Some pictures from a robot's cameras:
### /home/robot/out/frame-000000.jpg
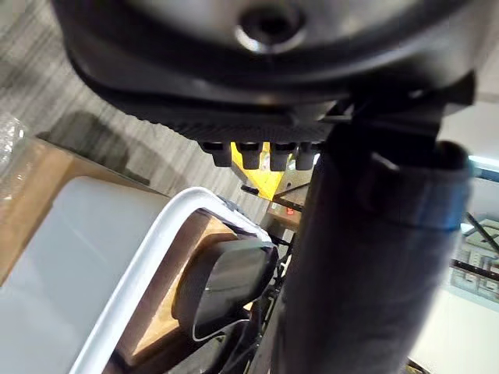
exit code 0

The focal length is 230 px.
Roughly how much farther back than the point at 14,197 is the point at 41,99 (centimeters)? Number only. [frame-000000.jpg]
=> 7.6
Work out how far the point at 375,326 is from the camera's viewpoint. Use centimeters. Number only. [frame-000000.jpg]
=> 4.7
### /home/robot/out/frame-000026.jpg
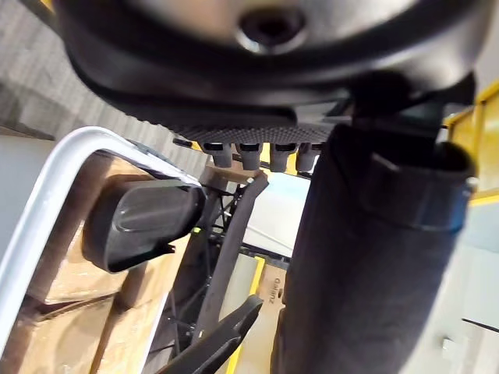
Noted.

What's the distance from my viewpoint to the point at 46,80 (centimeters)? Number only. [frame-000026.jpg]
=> 66.7
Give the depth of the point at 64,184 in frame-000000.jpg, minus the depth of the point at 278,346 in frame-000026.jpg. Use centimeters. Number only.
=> 36.2
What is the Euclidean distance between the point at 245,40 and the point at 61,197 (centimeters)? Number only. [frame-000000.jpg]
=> 51.9
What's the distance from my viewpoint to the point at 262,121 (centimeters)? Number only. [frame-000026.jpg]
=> 6.1
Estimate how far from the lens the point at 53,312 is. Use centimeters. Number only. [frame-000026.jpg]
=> 29.3
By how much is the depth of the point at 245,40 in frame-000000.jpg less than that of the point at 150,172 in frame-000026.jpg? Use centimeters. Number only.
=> 37.6
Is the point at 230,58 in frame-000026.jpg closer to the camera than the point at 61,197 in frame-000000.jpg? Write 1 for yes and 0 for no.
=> 1
